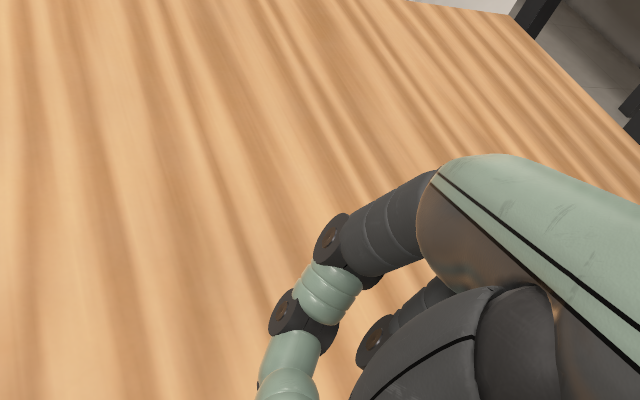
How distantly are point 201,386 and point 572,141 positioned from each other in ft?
1.982

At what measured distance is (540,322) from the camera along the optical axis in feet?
0.283

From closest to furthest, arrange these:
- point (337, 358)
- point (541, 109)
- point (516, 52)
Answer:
1. point (337, 358)
2. point (541, 109)
3. point (516, 52)

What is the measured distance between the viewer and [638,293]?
75mm

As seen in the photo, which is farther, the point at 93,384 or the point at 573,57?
the point at 573,57

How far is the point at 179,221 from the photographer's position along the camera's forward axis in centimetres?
44.3

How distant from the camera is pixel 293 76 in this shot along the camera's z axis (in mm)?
638

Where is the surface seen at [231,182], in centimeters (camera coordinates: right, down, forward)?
(-7.5, -1.5, 49.1)

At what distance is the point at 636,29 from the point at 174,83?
11.658 feet

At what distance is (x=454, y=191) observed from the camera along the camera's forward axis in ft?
0.436

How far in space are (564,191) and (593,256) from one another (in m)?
0.024

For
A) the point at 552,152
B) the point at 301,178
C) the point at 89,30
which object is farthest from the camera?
the point at 552,152

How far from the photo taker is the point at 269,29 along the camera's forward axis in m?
0.691

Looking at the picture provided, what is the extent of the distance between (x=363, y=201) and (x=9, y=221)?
0.288 metres

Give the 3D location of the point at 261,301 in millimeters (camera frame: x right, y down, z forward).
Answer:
(-42, 73, 418)

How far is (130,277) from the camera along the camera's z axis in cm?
39.5

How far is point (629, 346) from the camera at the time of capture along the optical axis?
7.1cm

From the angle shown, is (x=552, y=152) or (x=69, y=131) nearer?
(x=69, y=131)

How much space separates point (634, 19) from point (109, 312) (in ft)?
12.356

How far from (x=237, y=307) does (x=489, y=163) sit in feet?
0.993

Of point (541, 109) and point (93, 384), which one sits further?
point (541, 109)

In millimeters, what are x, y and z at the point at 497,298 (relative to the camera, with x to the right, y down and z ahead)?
(30, 17, 98)

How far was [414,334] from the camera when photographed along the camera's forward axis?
0.100 metres
